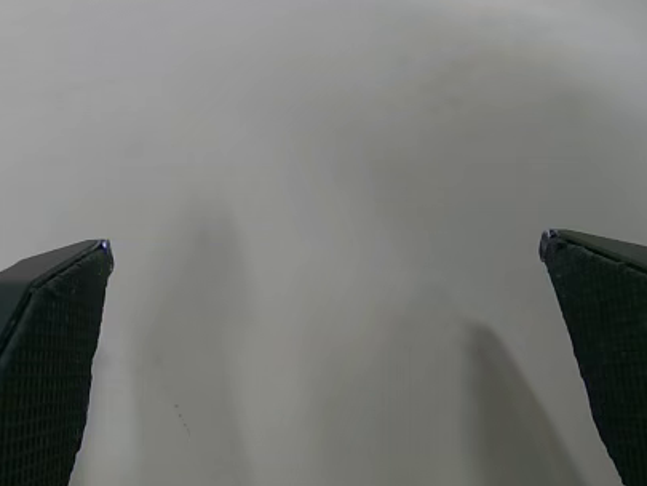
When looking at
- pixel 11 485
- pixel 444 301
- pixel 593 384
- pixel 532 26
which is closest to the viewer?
pixel 11 485

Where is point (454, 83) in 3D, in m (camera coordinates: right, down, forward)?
(0.034, -0.042, 0.167)

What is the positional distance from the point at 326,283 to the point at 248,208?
27 millimetres

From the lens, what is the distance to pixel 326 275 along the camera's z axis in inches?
5.18

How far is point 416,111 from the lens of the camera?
16.1cm

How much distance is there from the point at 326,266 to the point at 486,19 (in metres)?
0.097

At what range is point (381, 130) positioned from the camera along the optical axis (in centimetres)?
15.7

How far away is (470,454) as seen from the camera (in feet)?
0.356

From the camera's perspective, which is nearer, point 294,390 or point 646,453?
point 646,453

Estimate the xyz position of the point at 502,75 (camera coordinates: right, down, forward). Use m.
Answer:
(0.047, -0.044, 0.168)

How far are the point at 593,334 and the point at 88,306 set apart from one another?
7.1cm

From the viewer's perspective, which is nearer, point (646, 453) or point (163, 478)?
point (646, 453)

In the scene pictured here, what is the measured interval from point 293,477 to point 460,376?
35 millimetres

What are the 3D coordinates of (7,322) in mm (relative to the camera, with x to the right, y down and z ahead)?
(-34, 9, 65)

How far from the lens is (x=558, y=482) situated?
104 millimetres

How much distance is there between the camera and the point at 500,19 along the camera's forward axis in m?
0.182

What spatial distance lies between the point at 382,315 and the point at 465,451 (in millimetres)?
29

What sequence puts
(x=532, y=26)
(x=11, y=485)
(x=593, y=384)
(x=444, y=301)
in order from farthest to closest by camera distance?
(x=532, y=26) → (x=444, y=301) → (x=593, y=384) → (x=11, y=485)

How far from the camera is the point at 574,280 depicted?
0.312 ft

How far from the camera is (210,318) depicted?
12.5cm

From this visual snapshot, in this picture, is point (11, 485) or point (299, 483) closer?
point (11, 485)

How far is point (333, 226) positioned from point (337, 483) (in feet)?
0.180

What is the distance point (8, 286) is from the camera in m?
0.071
